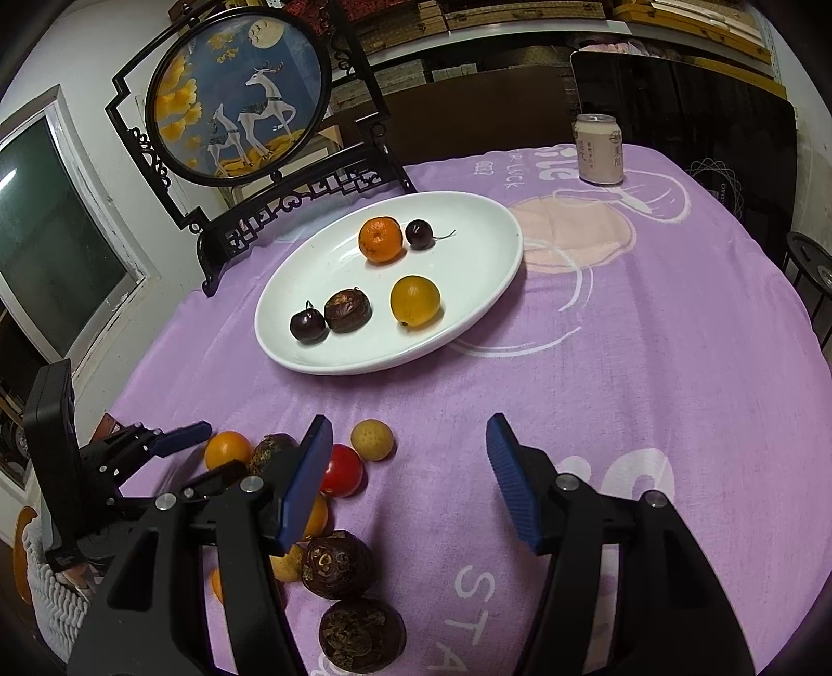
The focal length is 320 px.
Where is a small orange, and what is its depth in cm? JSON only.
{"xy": [379, 238], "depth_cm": 29.7}
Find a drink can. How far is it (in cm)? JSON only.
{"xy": [596, 132], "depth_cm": 27.8}
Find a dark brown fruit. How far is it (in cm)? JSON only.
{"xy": [339, 567], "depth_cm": 12.6}
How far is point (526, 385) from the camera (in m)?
0.188
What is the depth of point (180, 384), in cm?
31.5
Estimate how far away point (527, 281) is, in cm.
24.8
